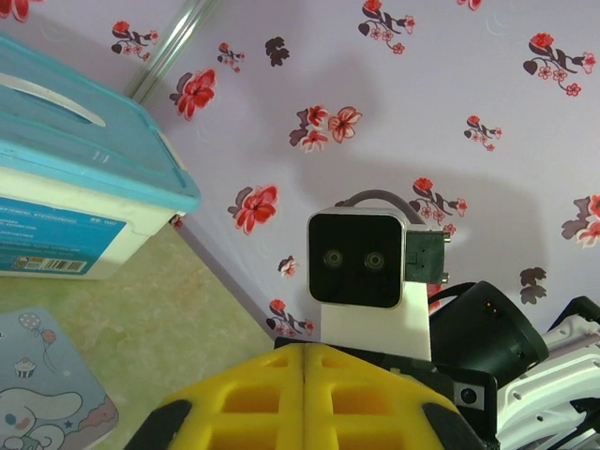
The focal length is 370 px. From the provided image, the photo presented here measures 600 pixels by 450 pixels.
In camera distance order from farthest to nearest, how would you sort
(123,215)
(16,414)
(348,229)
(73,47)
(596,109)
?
1. (73,47)
2. (596,109)
3. (123,215)
4. (16,414)
5. (348,229)

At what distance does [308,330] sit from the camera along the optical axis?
756mm

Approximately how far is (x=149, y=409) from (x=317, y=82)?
605mm

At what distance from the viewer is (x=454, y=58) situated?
0.65 m

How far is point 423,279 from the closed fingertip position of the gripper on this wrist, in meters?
0.08

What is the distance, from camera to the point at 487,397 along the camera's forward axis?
158 millimetres

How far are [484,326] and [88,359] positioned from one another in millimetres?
401

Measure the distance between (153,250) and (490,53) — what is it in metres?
0.68

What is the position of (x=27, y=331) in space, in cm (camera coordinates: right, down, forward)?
(-22.4, 8.8, 30.0)

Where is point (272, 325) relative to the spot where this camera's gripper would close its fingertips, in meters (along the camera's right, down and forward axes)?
(-0.059, 0.183, 0.681)

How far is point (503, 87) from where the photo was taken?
0.63 metres

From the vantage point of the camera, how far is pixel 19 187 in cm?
32.8

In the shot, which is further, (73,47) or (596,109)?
(73,47)

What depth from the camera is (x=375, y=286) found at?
0.16 meters

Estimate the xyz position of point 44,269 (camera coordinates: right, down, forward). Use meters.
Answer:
(-0.295, 0.052, 0.421)

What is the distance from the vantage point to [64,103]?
15.55 inches

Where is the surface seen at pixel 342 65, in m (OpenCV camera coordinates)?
(0.081, -0.304, 0.699)

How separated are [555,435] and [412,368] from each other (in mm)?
325

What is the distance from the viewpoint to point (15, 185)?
324 mm

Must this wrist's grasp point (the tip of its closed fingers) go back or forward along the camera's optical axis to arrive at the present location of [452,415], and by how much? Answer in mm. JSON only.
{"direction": "back", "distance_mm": 36}

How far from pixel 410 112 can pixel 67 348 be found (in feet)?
2.04

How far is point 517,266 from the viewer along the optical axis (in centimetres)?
64.2

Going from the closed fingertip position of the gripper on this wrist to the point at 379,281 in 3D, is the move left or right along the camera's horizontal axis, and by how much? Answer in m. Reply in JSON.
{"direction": "right", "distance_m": 0.033}

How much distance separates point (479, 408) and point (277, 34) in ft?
2.43

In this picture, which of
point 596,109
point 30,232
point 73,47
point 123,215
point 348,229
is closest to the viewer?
point 348,229

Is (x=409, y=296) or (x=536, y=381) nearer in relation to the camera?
(x=409, y=296)

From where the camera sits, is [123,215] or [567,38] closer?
[123,215]
